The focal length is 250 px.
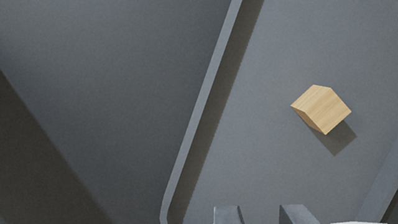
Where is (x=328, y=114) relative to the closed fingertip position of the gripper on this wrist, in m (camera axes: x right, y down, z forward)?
(0.076, -0.040, 0.094)

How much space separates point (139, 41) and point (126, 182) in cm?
12.8

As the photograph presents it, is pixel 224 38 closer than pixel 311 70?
Yes

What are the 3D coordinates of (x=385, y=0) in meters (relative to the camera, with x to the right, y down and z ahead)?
(0.152, -0.091, 0.206)

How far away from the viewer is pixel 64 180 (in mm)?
233

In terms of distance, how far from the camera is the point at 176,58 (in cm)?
21.4

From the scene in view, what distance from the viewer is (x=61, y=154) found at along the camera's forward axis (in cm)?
22.8

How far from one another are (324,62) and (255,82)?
0.198 feet

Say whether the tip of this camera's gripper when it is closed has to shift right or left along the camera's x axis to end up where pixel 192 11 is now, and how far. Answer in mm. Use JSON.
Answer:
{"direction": "left", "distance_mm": 30}

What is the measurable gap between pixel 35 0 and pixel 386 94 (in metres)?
0.30

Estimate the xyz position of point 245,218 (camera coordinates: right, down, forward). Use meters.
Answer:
(0.045, 0.102, 0.242)

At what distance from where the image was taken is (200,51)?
0.21 metres

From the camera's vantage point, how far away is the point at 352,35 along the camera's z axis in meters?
0.21

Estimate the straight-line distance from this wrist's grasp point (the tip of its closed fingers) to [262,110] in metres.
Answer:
0.13

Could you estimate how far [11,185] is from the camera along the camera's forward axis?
23.3 centimetres

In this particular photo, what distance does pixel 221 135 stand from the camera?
225 millimetres

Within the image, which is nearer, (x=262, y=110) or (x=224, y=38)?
(x=224, y=38)

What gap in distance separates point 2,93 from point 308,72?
26.3cm

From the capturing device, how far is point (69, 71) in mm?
214

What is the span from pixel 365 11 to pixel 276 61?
0.08 meters

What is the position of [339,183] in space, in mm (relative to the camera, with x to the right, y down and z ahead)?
(132, 68, 237)

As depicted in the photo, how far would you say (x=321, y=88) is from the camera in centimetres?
20.0

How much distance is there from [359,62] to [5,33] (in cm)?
29.6
